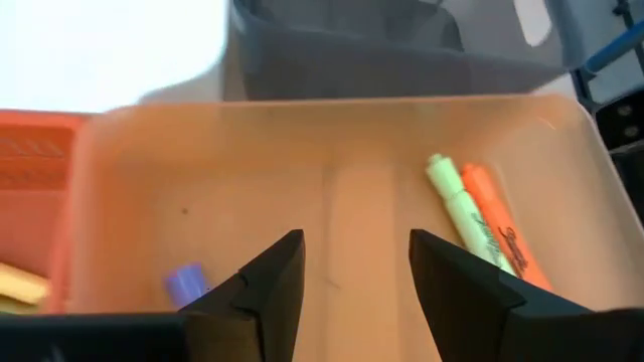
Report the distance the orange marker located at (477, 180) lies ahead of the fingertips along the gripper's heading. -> 4.2 in
